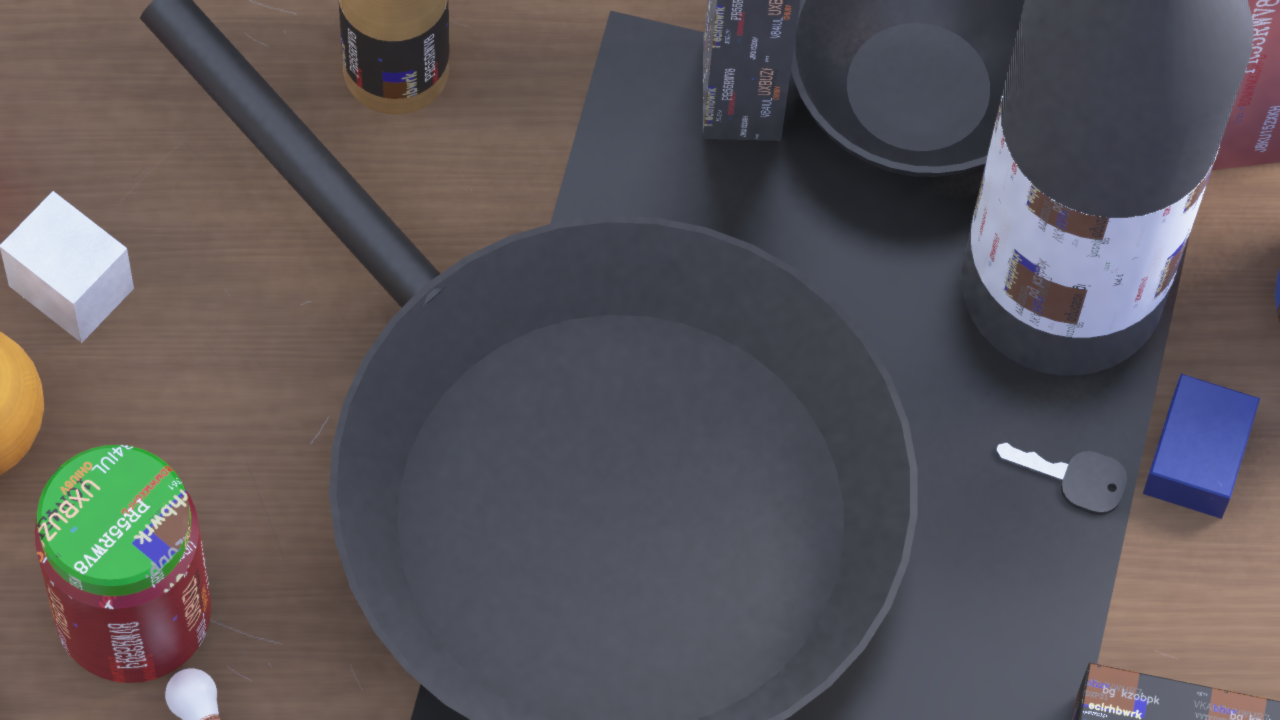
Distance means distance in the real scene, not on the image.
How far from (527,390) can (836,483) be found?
13.6cm

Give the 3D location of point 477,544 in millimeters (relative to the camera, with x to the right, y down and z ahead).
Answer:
(-67, 76, 1818)

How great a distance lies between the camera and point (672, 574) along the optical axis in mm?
1815

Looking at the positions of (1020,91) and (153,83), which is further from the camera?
(153,83)

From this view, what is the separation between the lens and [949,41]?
1.920 m

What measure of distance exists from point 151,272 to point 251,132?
0.268 ft

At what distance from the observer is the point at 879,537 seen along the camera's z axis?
5.905 ft

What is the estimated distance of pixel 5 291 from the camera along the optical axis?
1.862 m

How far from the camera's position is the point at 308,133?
1.832 metres

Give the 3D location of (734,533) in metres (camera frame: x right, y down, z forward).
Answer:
(0.039, 0.072, 1.824)

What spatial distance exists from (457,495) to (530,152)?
0.539 feet

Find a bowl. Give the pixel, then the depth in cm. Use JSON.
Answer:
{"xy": [906, 78], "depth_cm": 191.2}

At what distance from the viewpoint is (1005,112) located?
1722 millimetres

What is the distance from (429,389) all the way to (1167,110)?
360mm

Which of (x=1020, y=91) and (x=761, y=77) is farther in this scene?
(x=761, y=77)

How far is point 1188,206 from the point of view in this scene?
68.51 inches

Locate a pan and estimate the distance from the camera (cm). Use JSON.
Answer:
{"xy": [598, 454], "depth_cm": 183.6}

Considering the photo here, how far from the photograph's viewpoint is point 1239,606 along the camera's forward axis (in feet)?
5.980
